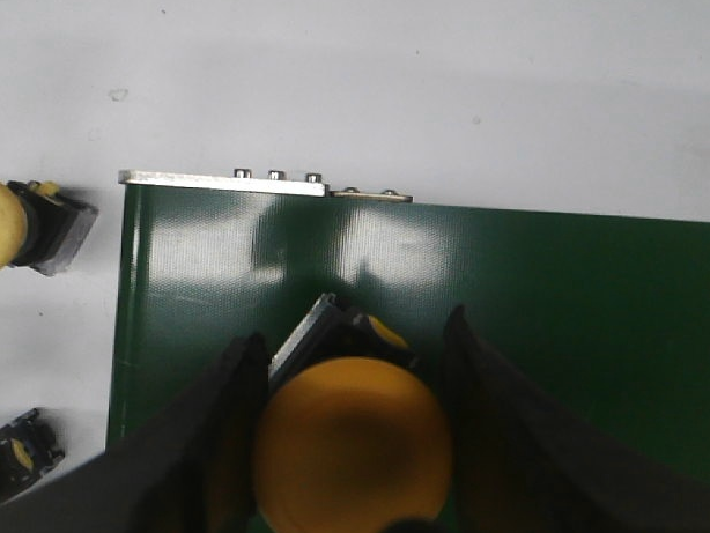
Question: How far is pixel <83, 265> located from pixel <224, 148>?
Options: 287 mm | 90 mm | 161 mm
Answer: 90 mm

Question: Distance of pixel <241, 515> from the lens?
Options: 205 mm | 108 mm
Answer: 108 mm

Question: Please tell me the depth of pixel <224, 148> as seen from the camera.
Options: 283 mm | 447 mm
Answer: 283 mm

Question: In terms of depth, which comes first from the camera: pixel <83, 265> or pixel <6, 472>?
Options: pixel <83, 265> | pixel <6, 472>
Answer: pixel <6, 472>

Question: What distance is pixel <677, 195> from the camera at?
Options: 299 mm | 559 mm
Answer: 299 mm

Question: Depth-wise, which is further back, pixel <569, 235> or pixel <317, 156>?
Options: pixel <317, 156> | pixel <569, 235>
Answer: pixel <317, 156>

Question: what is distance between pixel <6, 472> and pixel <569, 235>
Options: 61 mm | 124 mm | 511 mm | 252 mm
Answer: 252 mm

